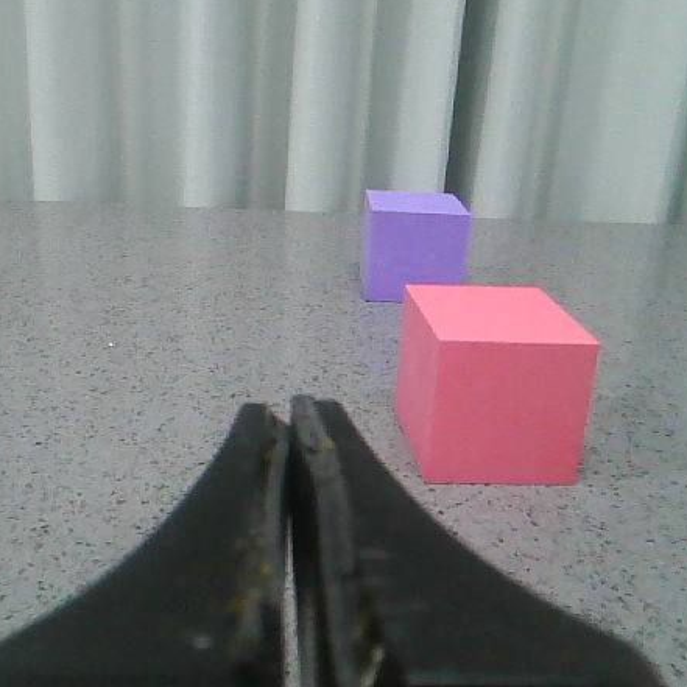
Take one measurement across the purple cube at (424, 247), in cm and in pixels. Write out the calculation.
Real size ~ 6.5 cm
Opposite edges: (364, 245), (468, 249)
Apparent size = sqrt((468 - 364)**2 + (249 - 245)**2) = 104 px
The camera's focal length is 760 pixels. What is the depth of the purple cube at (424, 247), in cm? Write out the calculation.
Depth = focal length * real size / apparent size = 760 * 6.5 / 104 = 47.5 cm
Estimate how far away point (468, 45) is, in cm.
69.7
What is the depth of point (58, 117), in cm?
68.4
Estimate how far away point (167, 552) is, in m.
0.075
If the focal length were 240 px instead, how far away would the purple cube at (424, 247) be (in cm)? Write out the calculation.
Depth = focal length * real size / apparent size = 240 * 6.5 / 104 = 15.0 cm
